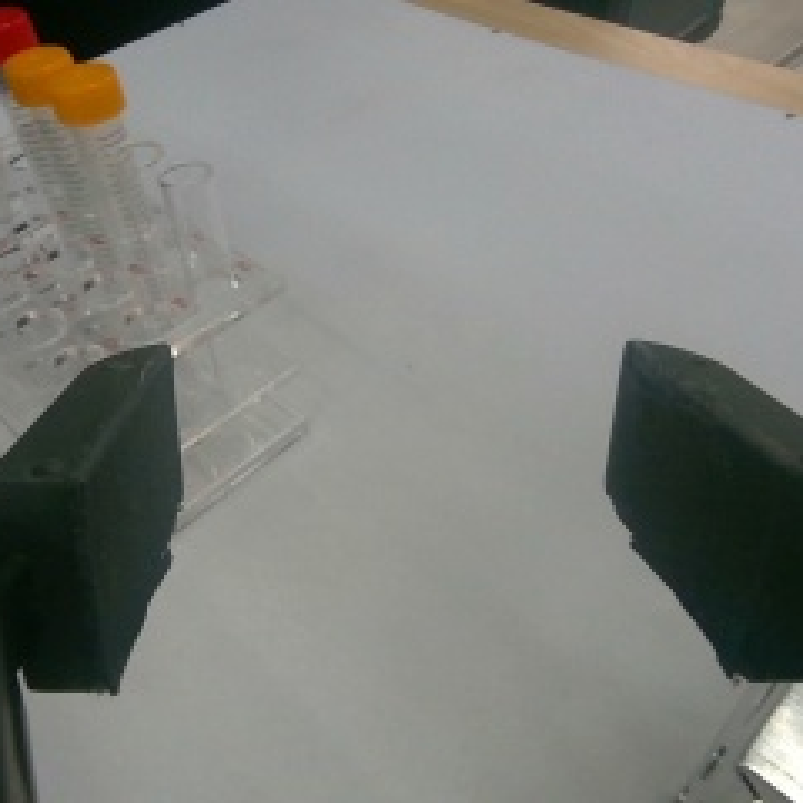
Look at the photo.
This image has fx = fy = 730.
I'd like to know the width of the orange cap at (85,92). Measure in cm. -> About 2 cm.
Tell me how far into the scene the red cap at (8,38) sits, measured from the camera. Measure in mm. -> About 231 mm.
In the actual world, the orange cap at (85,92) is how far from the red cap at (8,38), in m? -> About 0.05 m.
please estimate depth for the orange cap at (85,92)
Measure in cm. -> About 21 cm.
